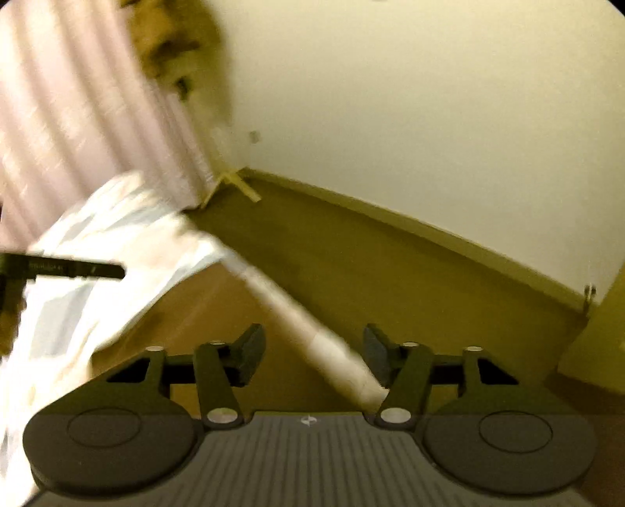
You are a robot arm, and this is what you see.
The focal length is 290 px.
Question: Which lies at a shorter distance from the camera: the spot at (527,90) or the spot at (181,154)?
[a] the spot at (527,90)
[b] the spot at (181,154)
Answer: [a] the spot at (527,90)

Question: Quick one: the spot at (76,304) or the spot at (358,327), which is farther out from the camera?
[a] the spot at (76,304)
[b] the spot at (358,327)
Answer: [b] the spot at (358,327)

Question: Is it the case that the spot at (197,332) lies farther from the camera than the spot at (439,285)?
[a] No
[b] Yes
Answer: [a] No

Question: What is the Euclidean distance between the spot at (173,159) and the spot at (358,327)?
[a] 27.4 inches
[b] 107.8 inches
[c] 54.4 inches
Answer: [c] 54.4 inches

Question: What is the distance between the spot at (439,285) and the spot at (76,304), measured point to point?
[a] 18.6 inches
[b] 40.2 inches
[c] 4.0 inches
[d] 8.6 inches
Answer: [b] 40.2 inches

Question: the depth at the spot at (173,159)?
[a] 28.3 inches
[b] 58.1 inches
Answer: [b] 58.1 inches

